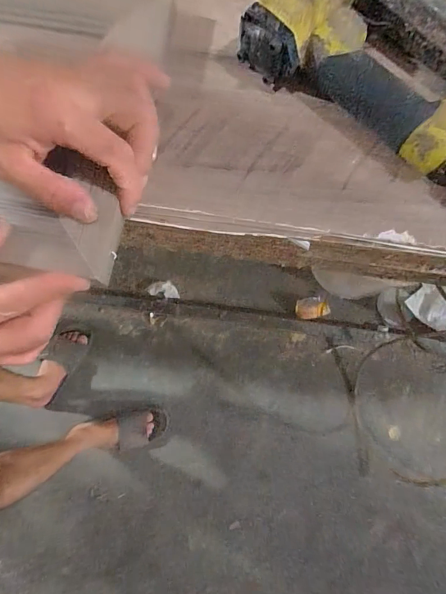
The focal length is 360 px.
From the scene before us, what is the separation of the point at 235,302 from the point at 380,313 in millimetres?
443

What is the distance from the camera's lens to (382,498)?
0.99m

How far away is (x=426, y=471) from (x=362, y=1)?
1.08 m

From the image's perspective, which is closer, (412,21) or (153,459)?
(412,21)

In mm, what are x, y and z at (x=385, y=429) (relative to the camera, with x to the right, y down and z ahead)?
(462, 379, 1022)

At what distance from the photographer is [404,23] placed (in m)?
0.26

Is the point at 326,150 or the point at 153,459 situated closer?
the point at 326,150

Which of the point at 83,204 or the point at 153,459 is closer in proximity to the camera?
the point at 83,204

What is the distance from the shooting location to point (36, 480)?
731 millimetres

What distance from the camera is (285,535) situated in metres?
1.02

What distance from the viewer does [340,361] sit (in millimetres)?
1061

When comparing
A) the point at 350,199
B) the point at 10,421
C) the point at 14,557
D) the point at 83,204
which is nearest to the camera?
the point at 83,204

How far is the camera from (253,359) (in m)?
1.10

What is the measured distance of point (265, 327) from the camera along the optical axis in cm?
109.7

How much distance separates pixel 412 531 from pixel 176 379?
77.1 centimetres

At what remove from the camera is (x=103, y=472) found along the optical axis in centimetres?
102.7

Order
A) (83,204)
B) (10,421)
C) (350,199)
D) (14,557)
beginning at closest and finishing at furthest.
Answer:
1. (83,204)
2. (350,199)
3. (14,557)
4. (10,421)

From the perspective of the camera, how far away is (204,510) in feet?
3.33

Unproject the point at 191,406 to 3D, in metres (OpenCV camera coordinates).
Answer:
(-0.094, 0.325, 1.064)

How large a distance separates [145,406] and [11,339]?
0.88 meters

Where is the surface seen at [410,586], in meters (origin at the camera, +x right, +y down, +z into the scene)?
(0.510, 0.786, 0.972)

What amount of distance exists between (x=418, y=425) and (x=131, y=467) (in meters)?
0.82

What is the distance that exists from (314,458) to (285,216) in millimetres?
968
